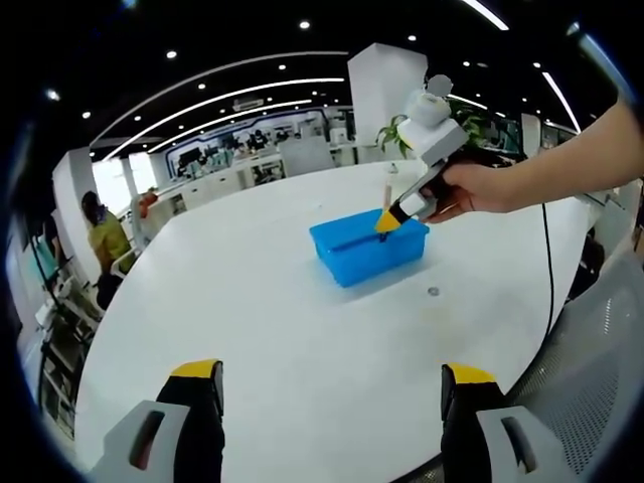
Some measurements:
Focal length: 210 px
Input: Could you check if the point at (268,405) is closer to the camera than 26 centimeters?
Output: yep
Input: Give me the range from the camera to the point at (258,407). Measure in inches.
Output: 6.5 inches
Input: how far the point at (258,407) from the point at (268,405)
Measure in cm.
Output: 1.1 centimeters
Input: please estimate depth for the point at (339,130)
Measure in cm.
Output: 304.6 centimeters
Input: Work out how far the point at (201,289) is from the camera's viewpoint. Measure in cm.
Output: 33.8 centimeters
